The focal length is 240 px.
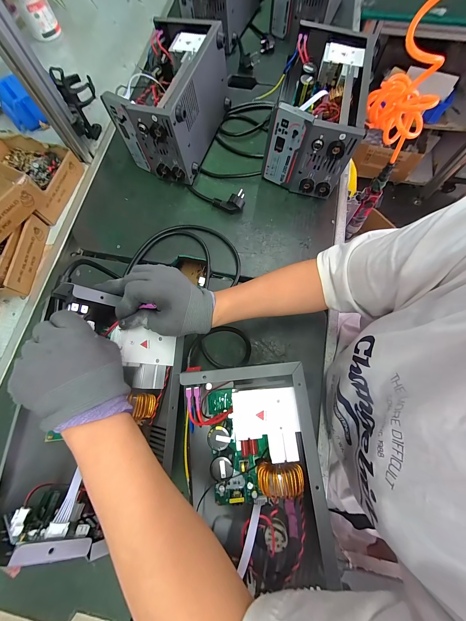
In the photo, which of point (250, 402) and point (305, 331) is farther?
point (305, 331)

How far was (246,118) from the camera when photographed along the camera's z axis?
637 mm

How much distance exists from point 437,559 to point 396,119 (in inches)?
22.17

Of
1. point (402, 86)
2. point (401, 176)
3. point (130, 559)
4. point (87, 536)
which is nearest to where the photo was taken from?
point (130, 559)

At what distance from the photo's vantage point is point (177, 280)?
307mm

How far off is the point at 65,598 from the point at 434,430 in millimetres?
571

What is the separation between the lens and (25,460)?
289 millimetres

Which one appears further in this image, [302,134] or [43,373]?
[302,134]

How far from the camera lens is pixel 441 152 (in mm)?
1358

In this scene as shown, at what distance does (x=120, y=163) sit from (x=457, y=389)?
2.514 ft

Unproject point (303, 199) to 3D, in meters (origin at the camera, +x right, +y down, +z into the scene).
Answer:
(0.165, -0.261, 0.562)

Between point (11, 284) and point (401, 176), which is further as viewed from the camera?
point (401, 176)

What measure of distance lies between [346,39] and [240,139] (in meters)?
0.275

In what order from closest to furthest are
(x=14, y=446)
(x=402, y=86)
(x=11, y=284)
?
(x=14, y=446) < (x=402, y=86) < (x=11, y=284)

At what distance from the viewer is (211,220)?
0.546m

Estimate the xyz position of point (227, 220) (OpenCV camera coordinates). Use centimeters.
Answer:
(-1.2, -20.6, 54.6)

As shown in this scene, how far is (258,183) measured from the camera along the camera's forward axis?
0.575m

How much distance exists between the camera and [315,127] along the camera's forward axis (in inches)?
16.42

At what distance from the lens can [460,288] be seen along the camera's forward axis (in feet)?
0.654

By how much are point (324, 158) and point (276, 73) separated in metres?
0.473

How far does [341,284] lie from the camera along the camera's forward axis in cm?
34.1

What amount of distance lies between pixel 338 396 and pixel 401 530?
0.145 meters

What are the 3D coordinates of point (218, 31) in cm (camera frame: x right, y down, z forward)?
(-2.9, -56.4, 48.5)
